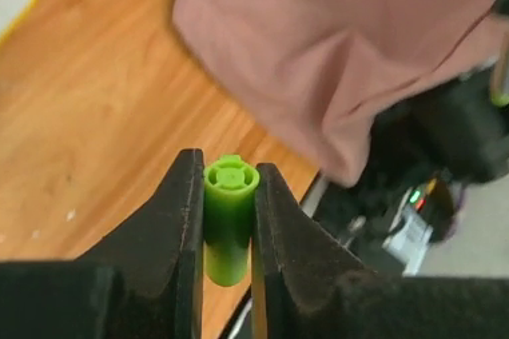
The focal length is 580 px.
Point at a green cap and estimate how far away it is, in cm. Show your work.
Position in the image: (229, 220)
Edges: (228, 286), (233, 155)
Size in the image = √((233 - 228)² + (286 - 155)²) = 131 px
Physical size ≈ 3.0 cm
Depth = focal length · physical size / size in the image = 580 · 3.0 / 131 = 13.3 cm
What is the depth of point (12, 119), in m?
0.40
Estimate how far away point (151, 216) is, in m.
0.10
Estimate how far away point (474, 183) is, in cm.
45.8
